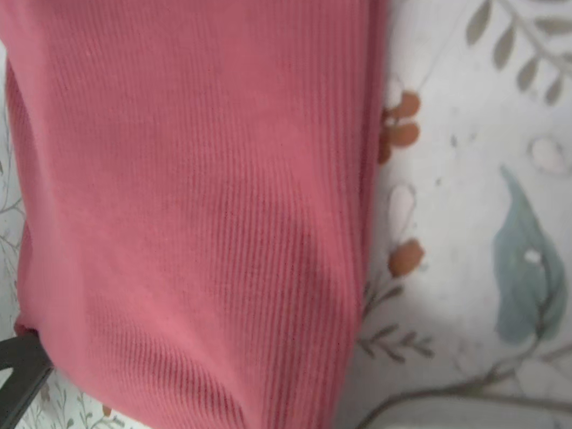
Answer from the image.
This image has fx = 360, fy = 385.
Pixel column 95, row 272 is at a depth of 12.8 cm.
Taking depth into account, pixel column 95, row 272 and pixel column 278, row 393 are 8.0 cm apart.
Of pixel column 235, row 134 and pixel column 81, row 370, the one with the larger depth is pixel column 81, row 370.
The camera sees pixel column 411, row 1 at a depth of 8.0 cm.
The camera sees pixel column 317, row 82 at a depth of 8.5 cm.
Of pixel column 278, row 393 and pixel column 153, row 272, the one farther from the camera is pixel column 153, row 272.
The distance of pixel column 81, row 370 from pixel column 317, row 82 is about 14.2 cm.
